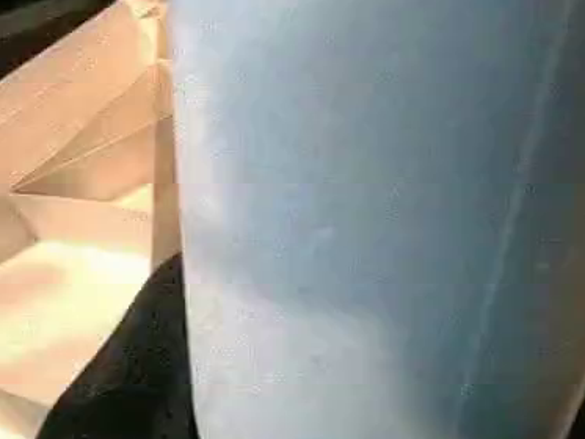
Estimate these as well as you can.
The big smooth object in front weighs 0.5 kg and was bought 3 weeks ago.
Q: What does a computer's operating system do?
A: It manages the computer's hardware and lets other programs run.
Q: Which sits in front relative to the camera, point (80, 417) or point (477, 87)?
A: point (477, 87)
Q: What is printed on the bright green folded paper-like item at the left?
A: The folded paper-like item at the left is tan, not bright green, and no print is visible on it.
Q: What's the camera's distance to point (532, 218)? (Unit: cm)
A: ~4.7 cm
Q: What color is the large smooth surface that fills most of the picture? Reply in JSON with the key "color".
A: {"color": "light blue"}
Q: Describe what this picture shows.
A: A blurry close-up of a large, smooth, pale surface, with a creased paper-like item and a dark shape beside it on the left.
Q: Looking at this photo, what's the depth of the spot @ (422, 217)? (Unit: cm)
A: ~4.8 cm
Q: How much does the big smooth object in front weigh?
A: 0.5 kg
